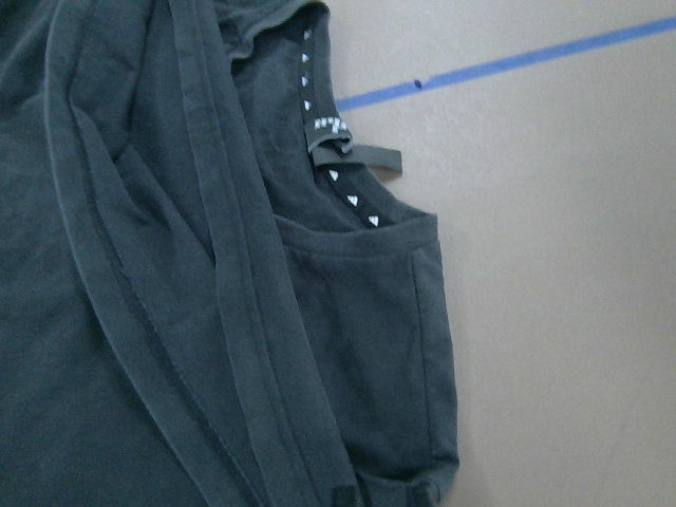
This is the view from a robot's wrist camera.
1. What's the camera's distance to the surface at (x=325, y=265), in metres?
Maybe 0.271m.
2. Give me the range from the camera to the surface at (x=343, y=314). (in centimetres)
I'd say 26.4cm.
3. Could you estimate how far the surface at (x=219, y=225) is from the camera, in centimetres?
Estimated at 27.0cm.
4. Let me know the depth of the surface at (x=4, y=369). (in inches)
I'd estimate 10.5in.
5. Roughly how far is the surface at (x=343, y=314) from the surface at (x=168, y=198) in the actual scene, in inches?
That's roughly 5.1in.
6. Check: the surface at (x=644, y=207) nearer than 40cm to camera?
yes
